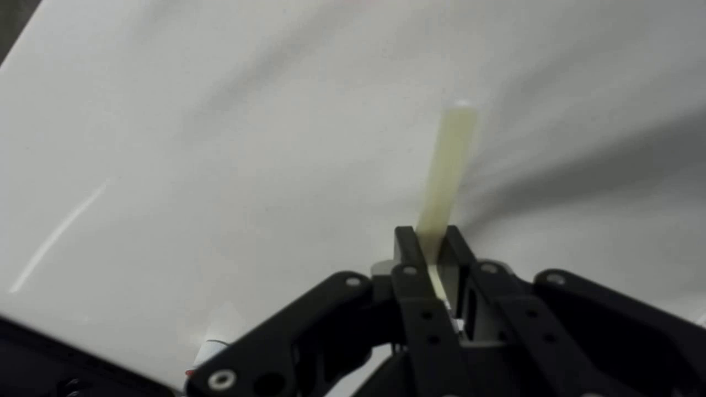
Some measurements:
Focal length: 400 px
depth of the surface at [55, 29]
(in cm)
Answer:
~16.6 centimetres
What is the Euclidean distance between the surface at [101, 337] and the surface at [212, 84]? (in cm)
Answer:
~34.9 centimetres
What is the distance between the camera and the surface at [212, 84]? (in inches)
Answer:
~6.9 inches
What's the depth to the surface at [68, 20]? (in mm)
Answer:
~162 millimetres
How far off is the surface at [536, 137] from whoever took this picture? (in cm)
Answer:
~17.8 centimetres
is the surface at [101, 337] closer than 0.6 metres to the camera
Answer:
yes
